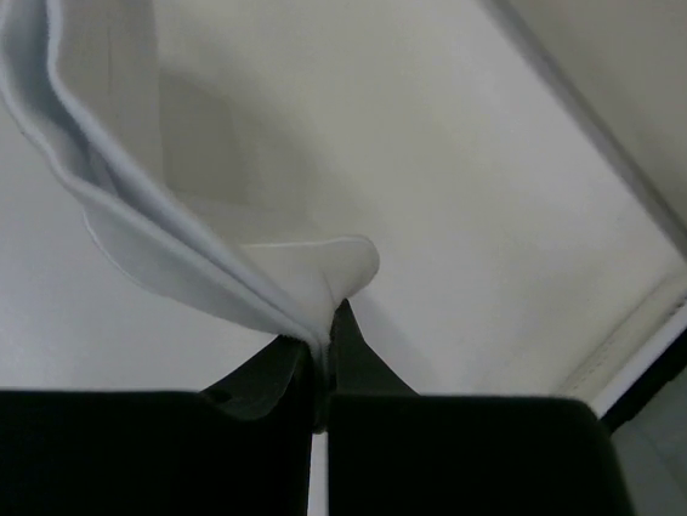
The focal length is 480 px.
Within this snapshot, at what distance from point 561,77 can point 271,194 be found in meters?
0.311

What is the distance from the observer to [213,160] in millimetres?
403

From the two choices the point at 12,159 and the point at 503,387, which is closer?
the point at 12,159

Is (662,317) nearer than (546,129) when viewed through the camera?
Yes

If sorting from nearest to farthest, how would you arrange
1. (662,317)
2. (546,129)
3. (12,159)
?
1. (12,159)
2. (662,317)
3. (546,129)

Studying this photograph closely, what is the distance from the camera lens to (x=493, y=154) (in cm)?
45.2

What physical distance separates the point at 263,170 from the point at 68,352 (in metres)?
0.217

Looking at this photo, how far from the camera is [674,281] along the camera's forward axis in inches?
18.16

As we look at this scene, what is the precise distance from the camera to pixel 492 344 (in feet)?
1.479

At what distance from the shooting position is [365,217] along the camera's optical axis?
1.405 feet

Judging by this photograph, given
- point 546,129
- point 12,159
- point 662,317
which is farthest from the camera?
point 546,129

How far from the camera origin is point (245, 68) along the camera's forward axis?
40.9 centimetres

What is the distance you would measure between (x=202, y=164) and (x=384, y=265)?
181 mm

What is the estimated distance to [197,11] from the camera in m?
0.401

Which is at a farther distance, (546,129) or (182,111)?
(546,129)

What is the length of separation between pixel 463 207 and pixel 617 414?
0.212 meters

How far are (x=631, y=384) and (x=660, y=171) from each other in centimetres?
22.5

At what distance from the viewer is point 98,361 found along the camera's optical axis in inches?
15.22

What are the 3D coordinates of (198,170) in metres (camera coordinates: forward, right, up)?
(0.401, -0.123, 0.074)

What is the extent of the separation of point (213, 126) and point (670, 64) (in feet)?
1.227

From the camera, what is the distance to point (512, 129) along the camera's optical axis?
1.496ft

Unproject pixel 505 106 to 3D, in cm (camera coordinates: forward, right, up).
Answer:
(45.5, 15.7, 14.7)

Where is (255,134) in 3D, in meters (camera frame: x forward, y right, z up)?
(0.410, -0.076, 0.107)
